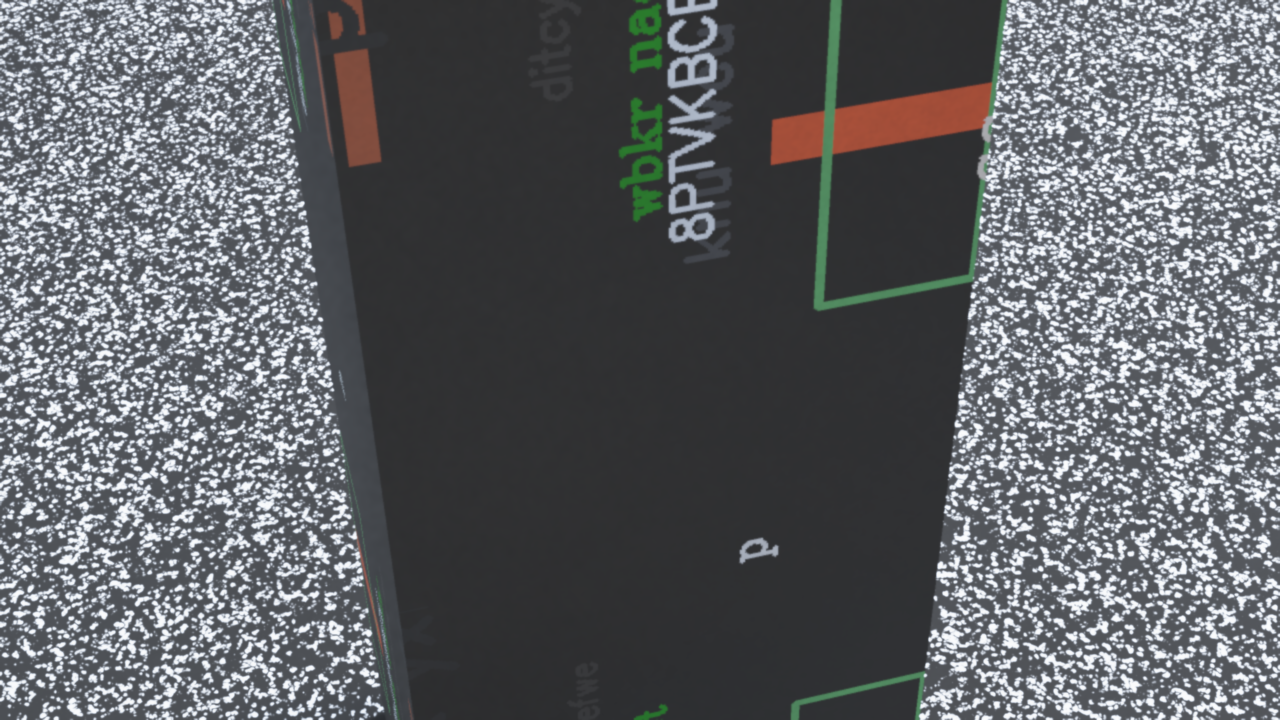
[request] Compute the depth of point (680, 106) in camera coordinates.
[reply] 20.7 centimetres
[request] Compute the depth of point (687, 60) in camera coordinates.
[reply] 20.3 centimetres
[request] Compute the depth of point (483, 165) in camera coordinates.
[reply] 20.5 centimetres
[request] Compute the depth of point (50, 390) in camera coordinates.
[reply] 43.6 centimetres
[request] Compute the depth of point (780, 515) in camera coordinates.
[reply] 25.2 centimetres
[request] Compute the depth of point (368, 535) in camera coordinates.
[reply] 28.8 centimetres
